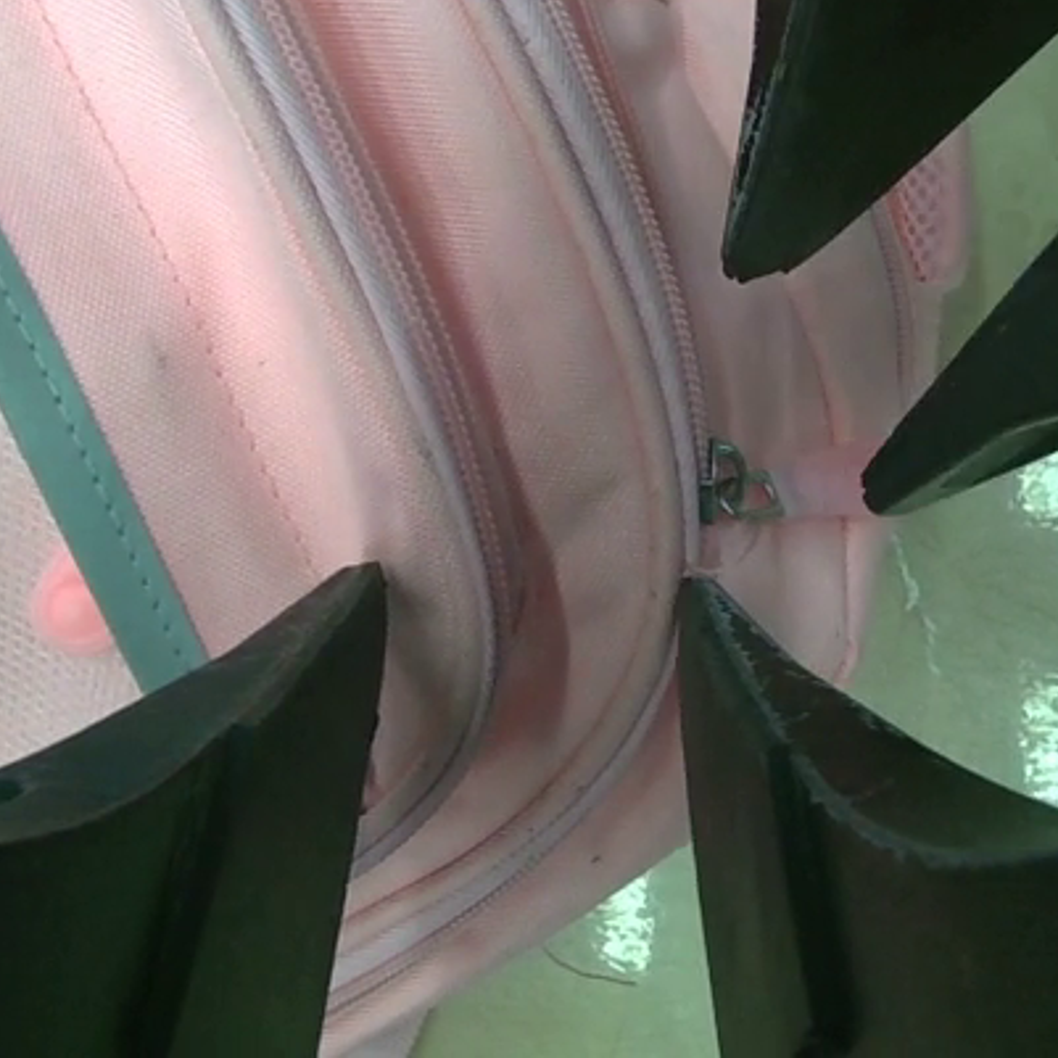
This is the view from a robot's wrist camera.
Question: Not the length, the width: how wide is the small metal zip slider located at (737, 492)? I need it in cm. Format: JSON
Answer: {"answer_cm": 1.0}

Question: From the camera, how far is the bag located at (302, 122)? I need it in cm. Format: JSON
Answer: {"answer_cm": 12.8}

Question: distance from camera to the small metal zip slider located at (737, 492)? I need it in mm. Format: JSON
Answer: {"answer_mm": 161}

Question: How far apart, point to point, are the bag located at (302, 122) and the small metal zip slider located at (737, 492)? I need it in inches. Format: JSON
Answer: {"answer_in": 3.3}

